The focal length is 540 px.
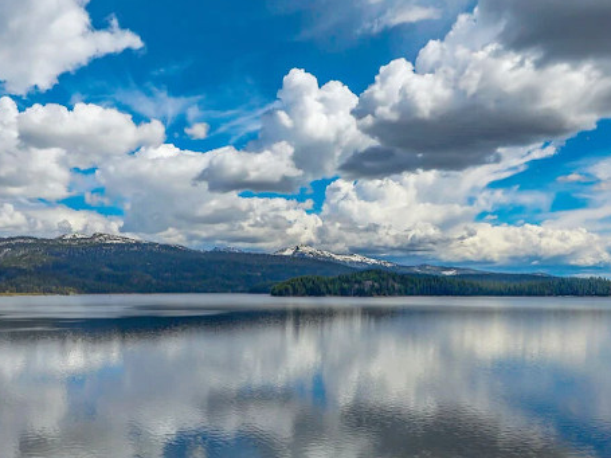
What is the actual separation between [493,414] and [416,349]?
34853 millimetres

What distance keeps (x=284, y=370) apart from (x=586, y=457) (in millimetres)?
32095

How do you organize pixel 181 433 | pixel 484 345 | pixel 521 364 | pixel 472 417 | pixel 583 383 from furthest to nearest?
pixel 484 345, pixel 521 364, pixel 583 383, pixel 472 417, pixel 181 433

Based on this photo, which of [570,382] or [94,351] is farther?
[94,351]

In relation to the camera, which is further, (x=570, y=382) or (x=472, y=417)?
(x=570, y=382)

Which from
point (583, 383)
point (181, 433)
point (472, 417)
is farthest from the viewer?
point (583, 383)

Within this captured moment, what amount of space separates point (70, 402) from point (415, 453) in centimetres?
2774

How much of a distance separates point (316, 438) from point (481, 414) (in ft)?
48.3

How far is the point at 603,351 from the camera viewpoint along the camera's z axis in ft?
259

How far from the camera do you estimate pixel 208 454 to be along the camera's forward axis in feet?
101

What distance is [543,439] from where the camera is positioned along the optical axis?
36.5 m

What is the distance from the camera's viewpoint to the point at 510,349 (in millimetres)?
79622

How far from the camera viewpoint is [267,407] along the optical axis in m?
42.4

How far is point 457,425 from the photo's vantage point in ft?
128

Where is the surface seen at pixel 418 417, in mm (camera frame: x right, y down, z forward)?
(8280, 14202, 40839)

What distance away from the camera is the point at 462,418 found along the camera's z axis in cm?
4079

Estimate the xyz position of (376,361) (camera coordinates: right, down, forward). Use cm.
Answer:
(838, 1637, 6639)

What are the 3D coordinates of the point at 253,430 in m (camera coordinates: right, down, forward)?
(-3.69, 14.06, 36.08)

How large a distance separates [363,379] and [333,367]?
7.46 meters

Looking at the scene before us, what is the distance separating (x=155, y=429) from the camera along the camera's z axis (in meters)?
35.2

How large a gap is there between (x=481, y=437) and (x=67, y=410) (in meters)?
30.4

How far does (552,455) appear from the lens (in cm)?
3344

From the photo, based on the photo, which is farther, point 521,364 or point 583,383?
point 521,364
